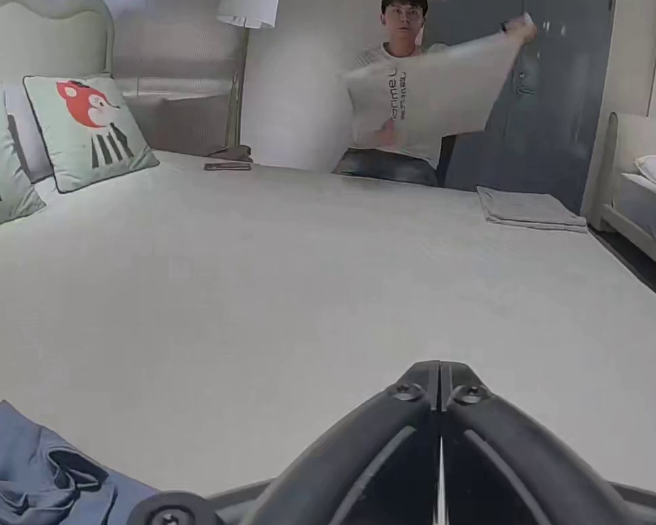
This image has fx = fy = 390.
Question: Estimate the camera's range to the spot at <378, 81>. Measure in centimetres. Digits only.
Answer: 112.6

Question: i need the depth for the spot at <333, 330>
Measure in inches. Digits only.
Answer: 20.1

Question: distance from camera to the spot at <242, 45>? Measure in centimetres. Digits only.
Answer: 262.4

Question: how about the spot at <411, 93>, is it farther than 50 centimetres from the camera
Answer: Yes

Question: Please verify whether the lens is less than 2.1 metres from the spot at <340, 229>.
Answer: Yes

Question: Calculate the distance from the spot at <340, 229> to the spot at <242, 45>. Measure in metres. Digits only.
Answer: 2.460

